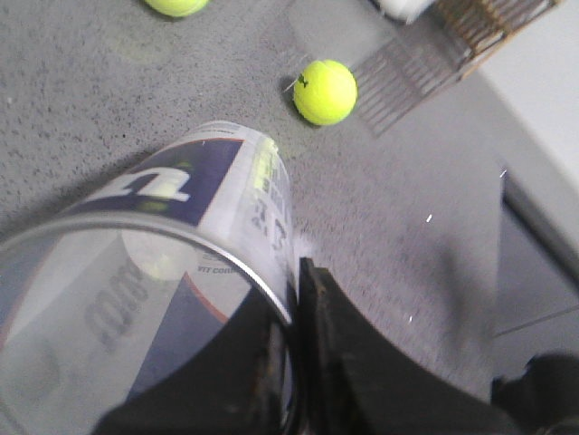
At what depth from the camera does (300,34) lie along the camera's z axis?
1.944 ft

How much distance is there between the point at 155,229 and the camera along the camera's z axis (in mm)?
93

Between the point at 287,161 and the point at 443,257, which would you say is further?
the point at 443,257

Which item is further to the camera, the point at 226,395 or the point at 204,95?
the point at 204,95

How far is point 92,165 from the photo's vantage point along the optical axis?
0.273m

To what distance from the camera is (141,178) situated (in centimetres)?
12.0

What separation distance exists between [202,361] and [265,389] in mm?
12

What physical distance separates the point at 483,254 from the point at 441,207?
9.0 centimetres

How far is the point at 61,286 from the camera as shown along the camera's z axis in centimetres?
14.3

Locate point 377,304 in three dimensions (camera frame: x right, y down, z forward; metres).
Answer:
(0.077, 0.095, 0.393)

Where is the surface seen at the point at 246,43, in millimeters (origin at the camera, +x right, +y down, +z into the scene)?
(-47, -164, 477)

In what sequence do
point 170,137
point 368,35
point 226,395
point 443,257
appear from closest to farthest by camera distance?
point 226,395 < point 170,137 < point 443,257 < point 368,35

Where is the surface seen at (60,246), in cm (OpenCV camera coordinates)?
(-7.3, 1.6, 14.1)

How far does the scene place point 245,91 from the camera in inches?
16.86

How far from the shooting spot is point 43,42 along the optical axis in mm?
295

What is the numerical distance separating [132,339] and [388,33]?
2.863 ft

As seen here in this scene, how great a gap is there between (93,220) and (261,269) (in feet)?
0.121

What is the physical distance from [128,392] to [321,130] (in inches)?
15.19

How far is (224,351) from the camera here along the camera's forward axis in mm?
77

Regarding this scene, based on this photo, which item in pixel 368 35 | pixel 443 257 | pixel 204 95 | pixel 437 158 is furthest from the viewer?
pixel 368 35

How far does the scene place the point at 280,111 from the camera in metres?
0.454

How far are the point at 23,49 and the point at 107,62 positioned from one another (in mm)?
57

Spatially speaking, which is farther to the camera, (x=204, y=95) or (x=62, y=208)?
(x=204, y=95)
